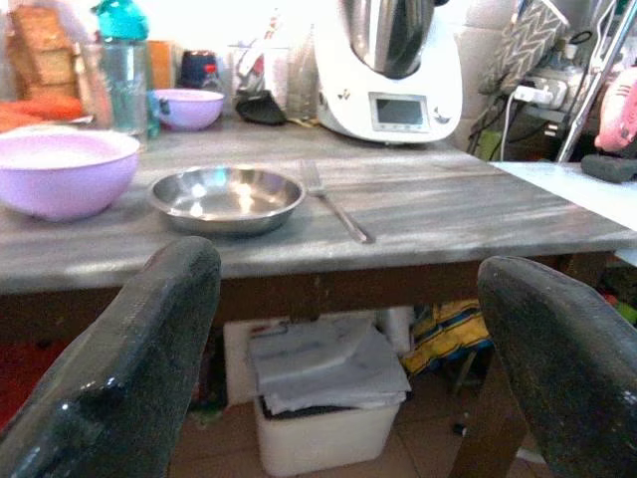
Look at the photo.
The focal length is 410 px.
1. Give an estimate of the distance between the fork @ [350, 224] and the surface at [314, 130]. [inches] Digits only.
18.3
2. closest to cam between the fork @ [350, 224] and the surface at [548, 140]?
fork @ [350, 224]
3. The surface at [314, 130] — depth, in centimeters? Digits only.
83.8
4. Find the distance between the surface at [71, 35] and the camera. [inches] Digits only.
30.7
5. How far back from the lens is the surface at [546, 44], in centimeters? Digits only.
86.3
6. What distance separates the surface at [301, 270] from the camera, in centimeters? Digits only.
36.1
